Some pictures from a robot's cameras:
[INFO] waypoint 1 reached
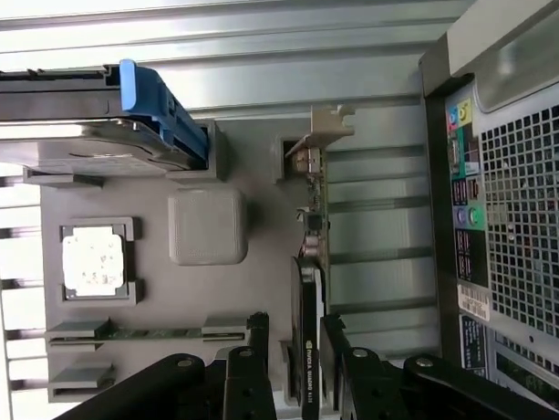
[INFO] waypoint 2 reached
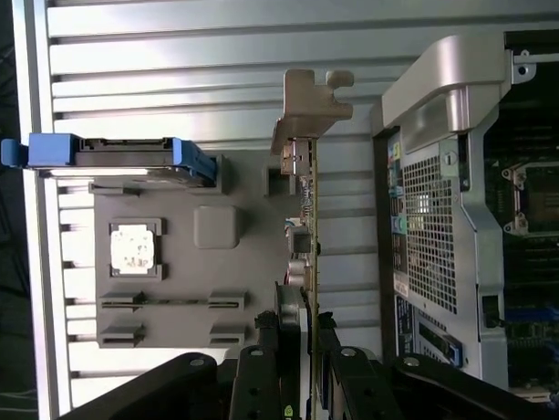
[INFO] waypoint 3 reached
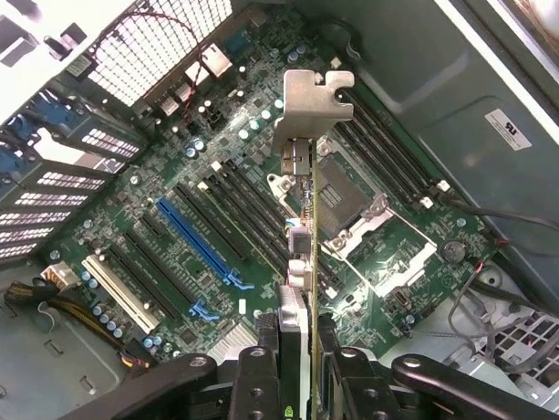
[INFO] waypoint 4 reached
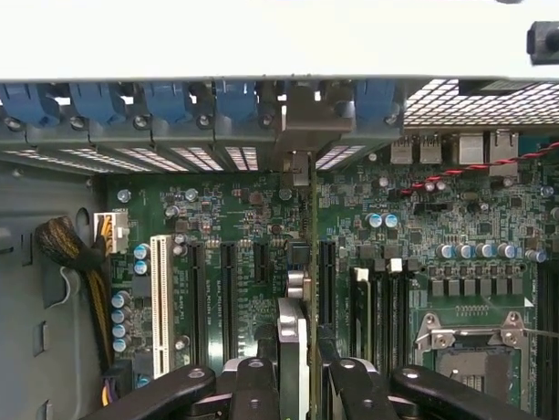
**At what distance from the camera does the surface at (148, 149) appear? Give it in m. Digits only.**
0.131

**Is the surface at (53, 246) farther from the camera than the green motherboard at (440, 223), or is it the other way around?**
green motherboard at (440, 223)

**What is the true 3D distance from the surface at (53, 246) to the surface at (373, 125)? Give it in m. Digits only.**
0.141

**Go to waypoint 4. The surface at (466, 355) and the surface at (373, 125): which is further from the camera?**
surface at (466, 355)

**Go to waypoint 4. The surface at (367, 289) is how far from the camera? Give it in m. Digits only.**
0.206

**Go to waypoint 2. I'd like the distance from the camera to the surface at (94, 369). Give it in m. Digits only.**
0.383

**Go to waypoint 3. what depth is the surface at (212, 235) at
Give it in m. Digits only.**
0.324

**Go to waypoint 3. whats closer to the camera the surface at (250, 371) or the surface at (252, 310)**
surface at (250, 371)

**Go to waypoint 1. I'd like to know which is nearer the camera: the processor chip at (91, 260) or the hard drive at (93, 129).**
hard drive

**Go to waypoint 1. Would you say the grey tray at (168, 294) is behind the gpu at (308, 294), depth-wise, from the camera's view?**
yes

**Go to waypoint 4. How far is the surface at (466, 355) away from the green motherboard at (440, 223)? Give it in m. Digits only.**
0.087

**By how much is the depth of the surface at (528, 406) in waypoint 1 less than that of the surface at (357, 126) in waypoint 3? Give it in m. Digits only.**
0.246

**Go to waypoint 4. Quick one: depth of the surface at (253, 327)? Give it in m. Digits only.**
0.226

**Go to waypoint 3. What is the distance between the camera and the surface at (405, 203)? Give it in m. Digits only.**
0.328

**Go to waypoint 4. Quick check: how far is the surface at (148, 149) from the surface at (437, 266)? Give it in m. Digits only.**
0.190

